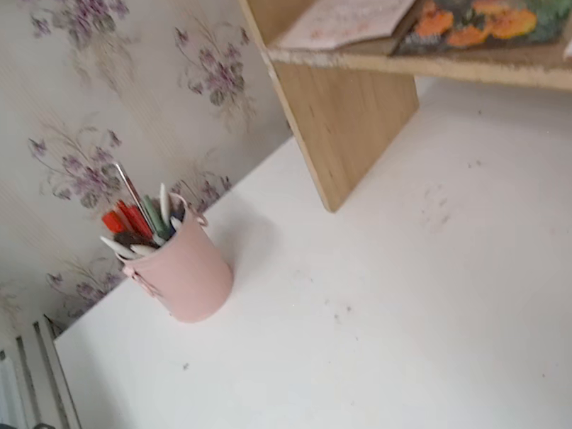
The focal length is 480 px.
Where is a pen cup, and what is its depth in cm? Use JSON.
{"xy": [183, 274], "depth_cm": 52.4}
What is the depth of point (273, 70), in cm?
46.3
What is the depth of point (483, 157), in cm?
55.7
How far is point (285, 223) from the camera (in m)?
0.623
